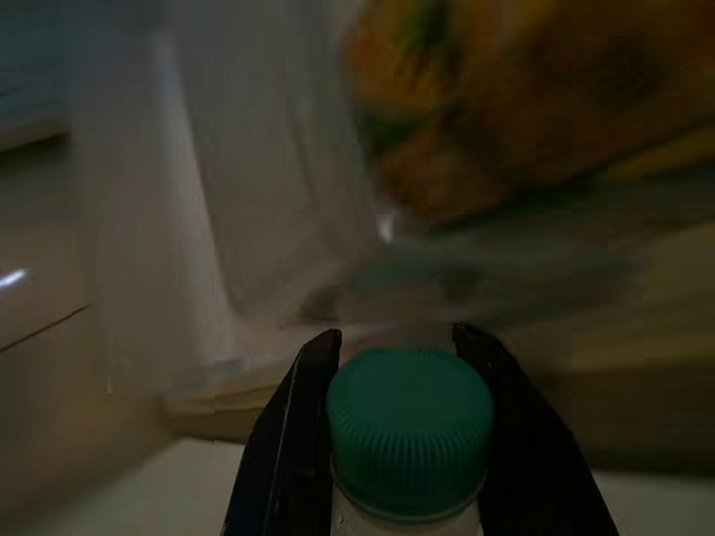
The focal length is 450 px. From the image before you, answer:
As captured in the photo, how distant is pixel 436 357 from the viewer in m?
0.081

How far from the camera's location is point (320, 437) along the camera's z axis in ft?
0.236

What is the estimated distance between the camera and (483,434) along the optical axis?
0.068m

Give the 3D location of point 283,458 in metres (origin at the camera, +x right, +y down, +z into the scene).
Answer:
(-0.011, 0.029, 0.068)

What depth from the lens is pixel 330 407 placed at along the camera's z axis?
7.3cm

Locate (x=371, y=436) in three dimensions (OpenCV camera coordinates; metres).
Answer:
(0.002, 0.026, 0.067)

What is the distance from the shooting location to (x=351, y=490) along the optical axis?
7.2 centimetres

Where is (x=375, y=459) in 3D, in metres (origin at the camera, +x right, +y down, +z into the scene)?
(0.003, 0.029, 0.067)

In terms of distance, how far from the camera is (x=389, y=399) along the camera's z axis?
0.072 meters

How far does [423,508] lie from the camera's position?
68mm

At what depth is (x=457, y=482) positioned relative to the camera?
0.067 meters

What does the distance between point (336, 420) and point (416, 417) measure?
0.012m

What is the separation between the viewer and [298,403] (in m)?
0.077
